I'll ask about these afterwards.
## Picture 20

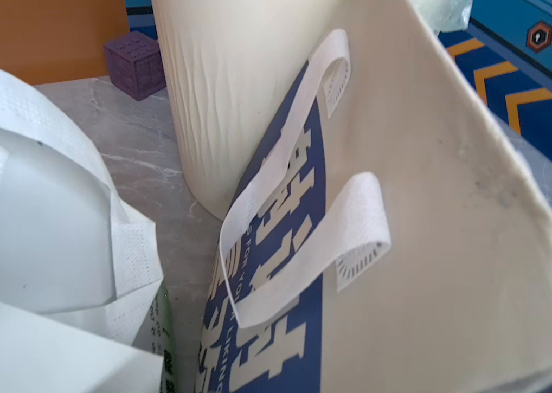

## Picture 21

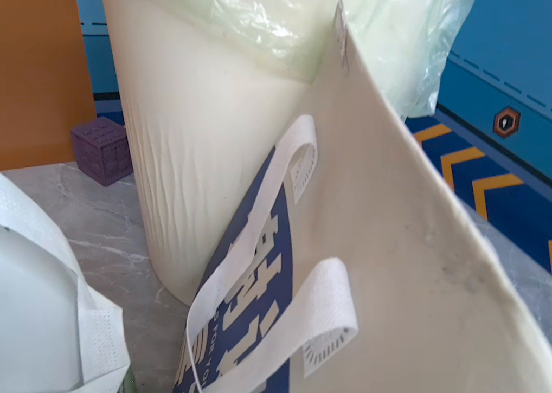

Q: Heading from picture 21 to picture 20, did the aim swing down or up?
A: down
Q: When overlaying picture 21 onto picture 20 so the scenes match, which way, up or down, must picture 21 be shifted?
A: up
